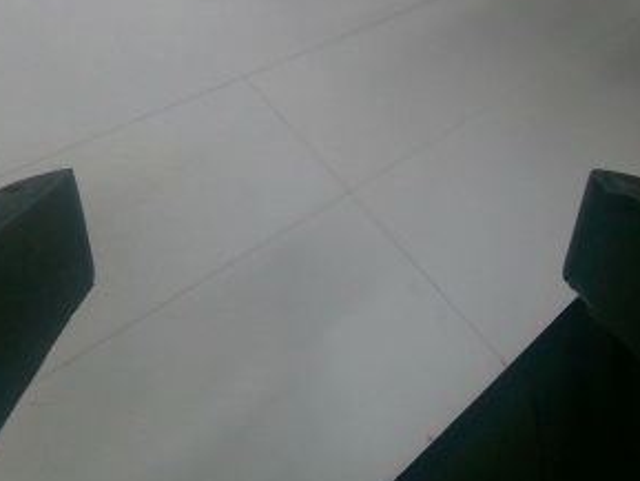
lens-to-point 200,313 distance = 19.8 cm
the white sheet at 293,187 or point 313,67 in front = the white sheet at 293,187
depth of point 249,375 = 19.0 cm
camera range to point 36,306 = 7.1 cm
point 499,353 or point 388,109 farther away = point 388,109
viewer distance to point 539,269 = 24.4 cm
